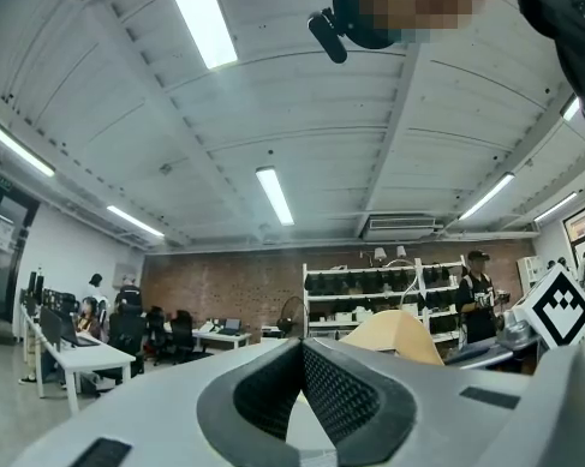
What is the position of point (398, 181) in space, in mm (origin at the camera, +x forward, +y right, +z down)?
(2371, 1516, -770)

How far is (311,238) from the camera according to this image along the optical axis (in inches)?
152.22

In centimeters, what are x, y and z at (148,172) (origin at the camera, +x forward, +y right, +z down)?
(210.2, -197.9, -87.6)

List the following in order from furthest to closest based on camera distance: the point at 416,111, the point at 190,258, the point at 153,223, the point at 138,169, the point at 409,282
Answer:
1. the point at 190,258
2. the point at 153,223
3. the point at 409,282
4. the point at 138,169
5. the point at 416,111

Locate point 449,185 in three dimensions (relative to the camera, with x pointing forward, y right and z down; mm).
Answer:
(2286, 2457, -808)

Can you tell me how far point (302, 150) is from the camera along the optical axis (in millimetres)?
1974

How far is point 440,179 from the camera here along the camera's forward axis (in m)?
2.210

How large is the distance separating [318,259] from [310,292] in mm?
933

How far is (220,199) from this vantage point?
2830 millimetres

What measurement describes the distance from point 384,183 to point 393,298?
1877 millimetres

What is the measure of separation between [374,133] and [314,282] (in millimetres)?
2277

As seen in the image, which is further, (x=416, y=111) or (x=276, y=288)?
(x=276, y=288)

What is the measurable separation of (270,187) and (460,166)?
2578 mm

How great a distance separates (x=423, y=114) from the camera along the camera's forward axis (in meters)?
1.396

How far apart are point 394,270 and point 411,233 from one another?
94.7cm

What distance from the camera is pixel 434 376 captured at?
0.054 m

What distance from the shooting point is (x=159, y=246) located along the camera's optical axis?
171.01 inches

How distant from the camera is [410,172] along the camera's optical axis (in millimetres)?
2163

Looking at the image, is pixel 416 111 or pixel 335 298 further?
pixel 335 298

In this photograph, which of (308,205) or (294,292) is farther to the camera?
(294,292)

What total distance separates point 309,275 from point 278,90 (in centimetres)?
253.4

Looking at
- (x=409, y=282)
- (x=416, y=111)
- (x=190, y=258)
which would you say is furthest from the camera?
(x=190, y=258)

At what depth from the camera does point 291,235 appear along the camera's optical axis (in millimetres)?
3963
